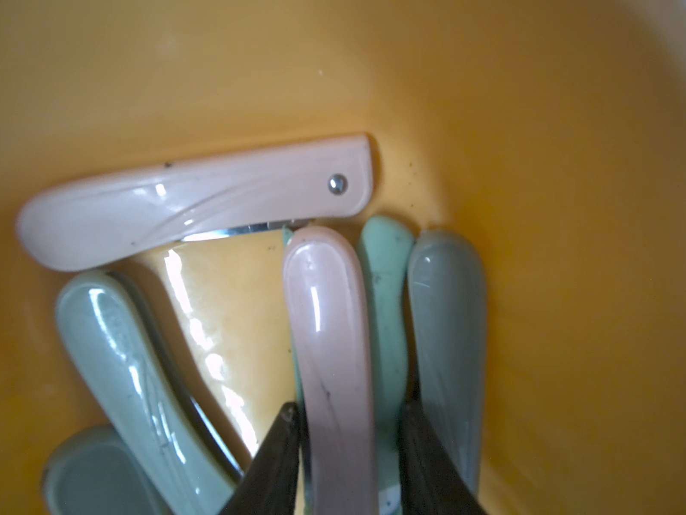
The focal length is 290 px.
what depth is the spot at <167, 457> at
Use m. approximately 0.08 meters
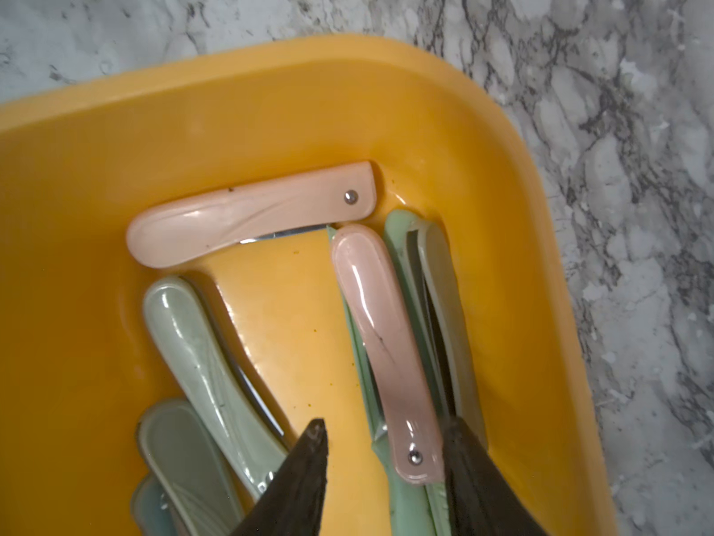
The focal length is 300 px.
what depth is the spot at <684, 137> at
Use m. approximately 0.14 meters
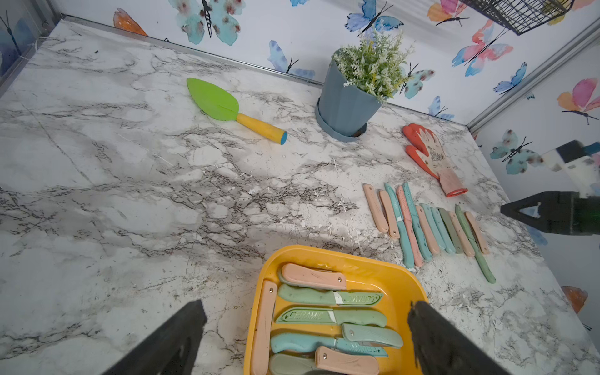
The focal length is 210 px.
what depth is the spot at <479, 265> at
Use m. approximately 0.45 meters
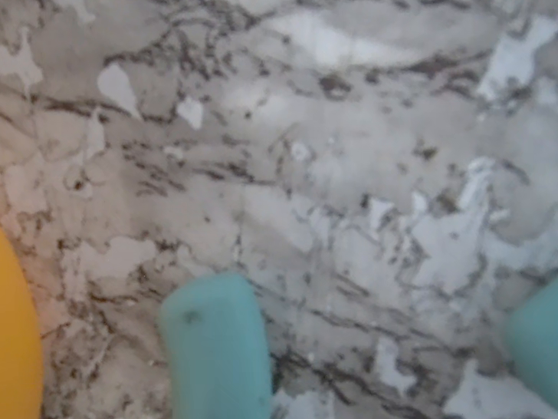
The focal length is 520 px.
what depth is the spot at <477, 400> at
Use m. approximately 0.09 meters
